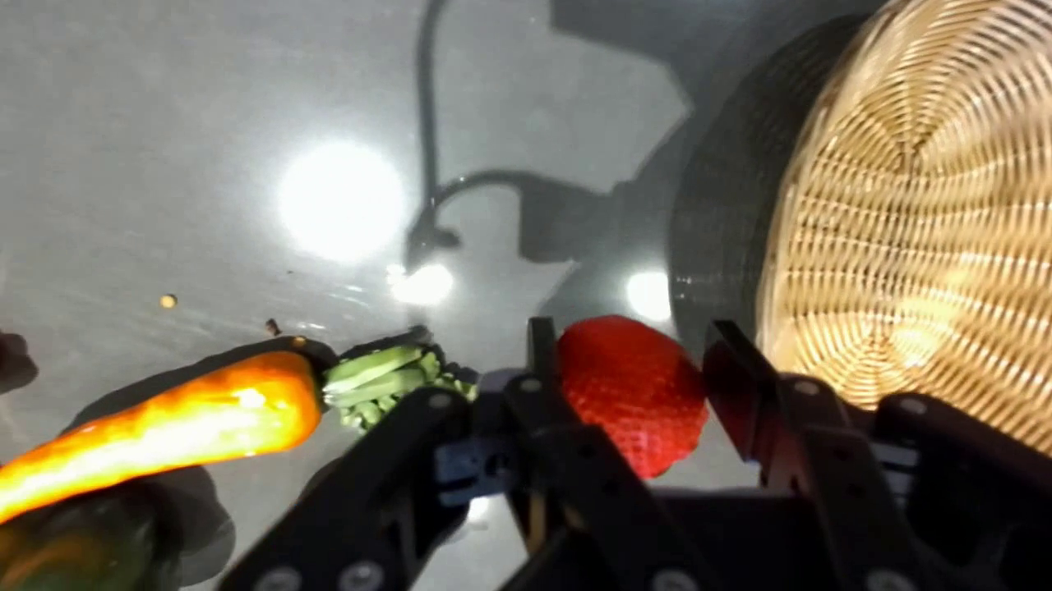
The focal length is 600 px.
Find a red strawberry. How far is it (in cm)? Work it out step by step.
Location: (634, 388)
Edges: (572, 325), (695, 446)
Apparent size = √((695 − 572)² + (446 − 325)²) = 173 px
Physical size ≈ 4.4 cm
Distance = focal length × physical size / apparent size = 600 × 4.4 / 173 = 15.3 cm
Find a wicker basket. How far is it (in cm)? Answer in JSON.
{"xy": [904, 306], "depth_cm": 28.4}
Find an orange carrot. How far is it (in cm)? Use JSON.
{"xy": [242, 413], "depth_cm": 23.5}
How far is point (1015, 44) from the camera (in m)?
0.240
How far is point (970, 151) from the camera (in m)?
0.264
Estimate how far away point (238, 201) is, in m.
0.252
